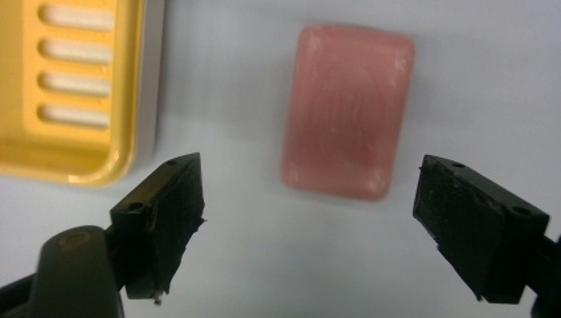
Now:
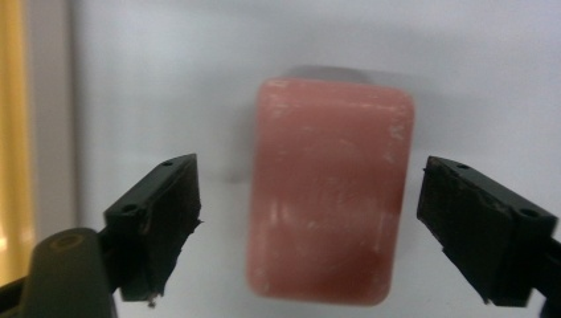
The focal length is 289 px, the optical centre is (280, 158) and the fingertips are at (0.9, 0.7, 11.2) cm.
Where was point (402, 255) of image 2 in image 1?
[400, 170]
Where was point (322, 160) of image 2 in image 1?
[344, 82]
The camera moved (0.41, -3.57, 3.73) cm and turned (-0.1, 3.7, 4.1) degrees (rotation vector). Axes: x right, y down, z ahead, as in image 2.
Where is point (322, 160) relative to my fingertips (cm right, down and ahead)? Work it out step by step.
Match in image 1: (344, 82)
Lens distortion: small
Without the rotation = (344, 82) rotated by (0.1, -3.7, -4.1) degrees = (319, 79)
Parallax in y = 79 - 160 = -81 px
Pixels from centre = 79 - 158 = -79 px
Depth = (focal length * move down - pixels from centre * move ahead) / parallax = (289 * (-3.57) - (-79) * 3.73) / (-81) = (-1031.73 - (-294.67)) / (-81) = -737.06 / (-81) = 9.1 cm
Right of the camera = (x - centre x) * depth / focal length = (322 - 280) * 9.1 / 289 = 1.3 cm
Down from the camera = (y - centre y) * depth / focal length = (160 - 158) * 9.1 / 289 = 0.1 cm
Offset = (right, down, depth) - fingertips = (1.3, 0.1, 9.1) - (0.9, 0.7, 11.2) = (0.4, -0.6, -2.1) cm
Between the fingers? maybe
